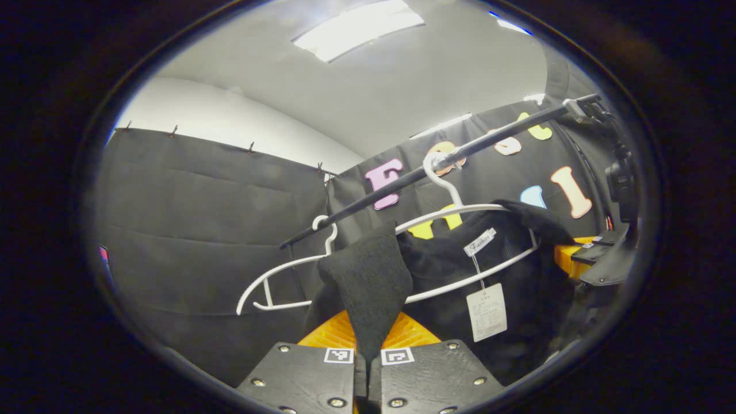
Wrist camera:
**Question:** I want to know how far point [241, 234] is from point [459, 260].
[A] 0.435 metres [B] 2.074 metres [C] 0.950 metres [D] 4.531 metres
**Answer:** [C]

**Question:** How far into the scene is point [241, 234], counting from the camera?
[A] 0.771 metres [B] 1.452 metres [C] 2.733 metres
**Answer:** [A]

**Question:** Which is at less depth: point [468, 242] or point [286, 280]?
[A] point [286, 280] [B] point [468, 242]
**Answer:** [B]

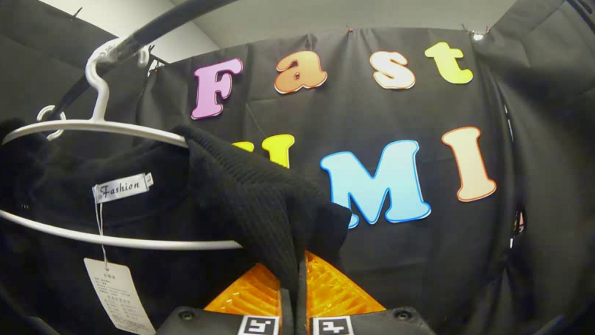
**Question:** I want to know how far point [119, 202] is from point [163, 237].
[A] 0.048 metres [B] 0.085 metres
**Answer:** [A]

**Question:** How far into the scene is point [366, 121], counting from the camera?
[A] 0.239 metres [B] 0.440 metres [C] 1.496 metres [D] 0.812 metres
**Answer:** [D]

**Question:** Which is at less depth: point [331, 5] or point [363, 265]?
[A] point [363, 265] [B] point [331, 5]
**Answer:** [A]

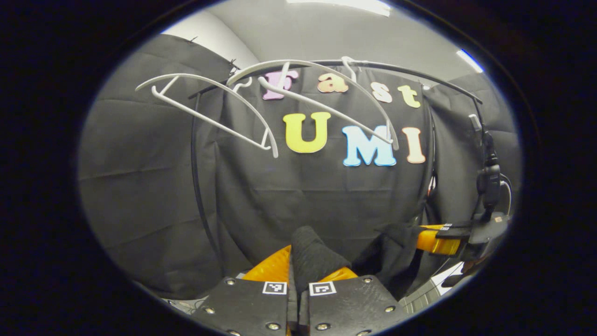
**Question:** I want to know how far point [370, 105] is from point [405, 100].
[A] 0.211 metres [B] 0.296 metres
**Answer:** [B]

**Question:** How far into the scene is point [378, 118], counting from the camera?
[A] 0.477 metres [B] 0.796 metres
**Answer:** [B]

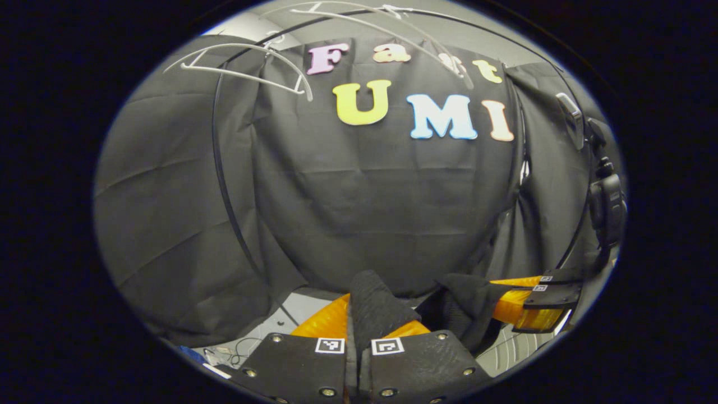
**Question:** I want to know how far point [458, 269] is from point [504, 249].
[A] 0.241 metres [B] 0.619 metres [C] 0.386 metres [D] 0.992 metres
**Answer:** [A]

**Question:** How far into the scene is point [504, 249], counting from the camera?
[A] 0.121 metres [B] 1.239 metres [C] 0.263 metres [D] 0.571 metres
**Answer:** [D]

